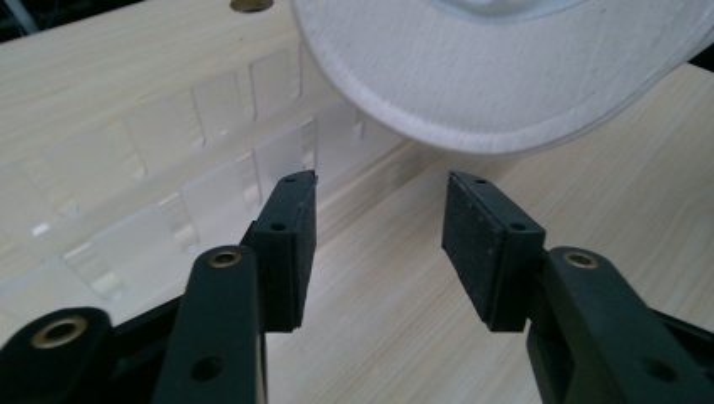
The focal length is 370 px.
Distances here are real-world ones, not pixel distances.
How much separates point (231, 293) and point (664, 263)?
0.264 meters

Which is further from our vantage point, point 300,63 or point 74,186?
point 300,63

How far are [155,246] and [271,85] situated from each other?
0.141 m

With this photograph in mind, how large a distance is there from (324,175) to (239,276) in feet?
0.571

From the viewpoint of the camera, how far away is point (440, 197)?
0.820ft

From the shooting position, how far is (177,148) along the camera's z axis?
22.4 cm

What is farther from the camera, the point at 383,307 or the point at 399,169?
the point at 399,169

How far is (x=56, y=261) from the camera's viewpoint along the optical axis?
14.3cm

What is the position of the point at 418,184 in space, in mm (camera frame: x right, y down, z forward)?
(43, -13, 257)

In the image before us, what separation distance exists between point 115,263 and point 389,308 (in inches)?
5.34

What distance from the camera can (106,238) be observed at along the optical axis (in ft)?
0.498

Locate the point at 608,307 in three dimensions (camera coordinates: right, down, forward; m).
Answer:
(0.042, 0.018, 0.061)

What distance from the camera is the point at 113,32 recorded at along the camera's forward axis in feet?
1.209

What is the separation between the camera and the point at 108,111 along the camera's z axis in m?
0.294

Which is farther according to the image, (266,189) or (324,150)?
(324,150)

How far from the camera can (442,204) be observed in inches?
9.71

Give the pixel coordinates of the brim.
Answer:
(507, 76)

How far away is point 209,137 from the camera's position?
0.239 meters
